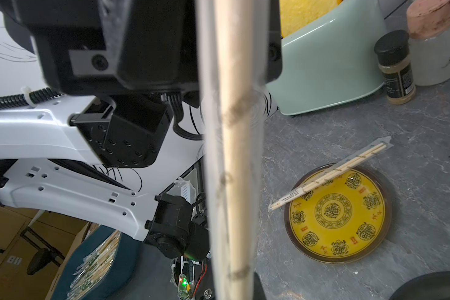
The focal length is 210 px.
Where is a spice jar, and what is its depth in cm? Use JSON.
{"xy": [392, 50], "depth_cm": 28.7}
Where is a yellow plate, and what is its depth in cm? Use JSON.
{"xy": [338, 219], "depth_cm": 30.6}
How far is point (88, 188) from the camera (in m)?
0.31
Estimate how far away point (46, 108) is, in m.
0.19
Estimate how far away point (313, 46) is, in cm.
34.3
